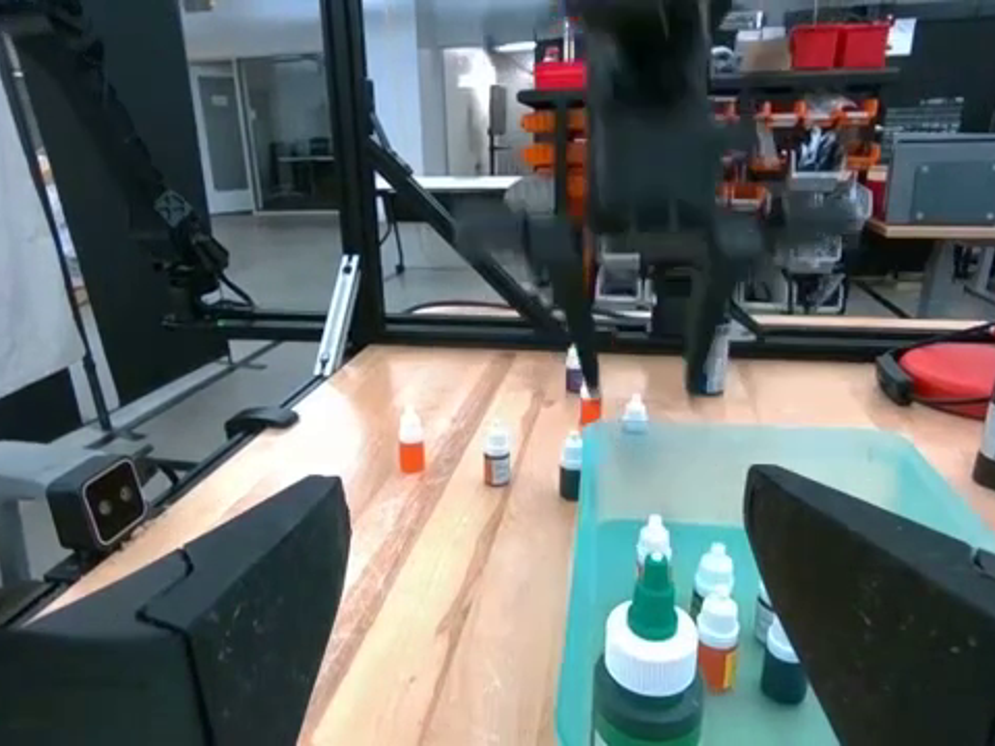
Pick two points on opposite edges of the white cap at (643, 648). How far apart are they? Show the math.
Real size ≈ 2.7 cm
Opposite edges: (606, 648), (695, 648)
Size in the image = 695 - 606 = 89 px
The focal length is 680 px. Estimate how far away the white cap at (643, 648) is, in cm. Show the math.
Distance = focal length * real size / size in the image = 680 * 2.7 / 89 = 20.6 cm
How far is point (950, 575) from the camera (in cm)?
6.8
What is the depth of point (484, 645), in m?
0.331
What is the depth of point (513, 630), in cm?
34.0
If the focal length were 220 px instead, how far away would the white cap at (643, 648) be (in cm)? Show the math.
Distance = focal length * real size / size in the image = 220 * 2.7 / 89 = 6.7 cm
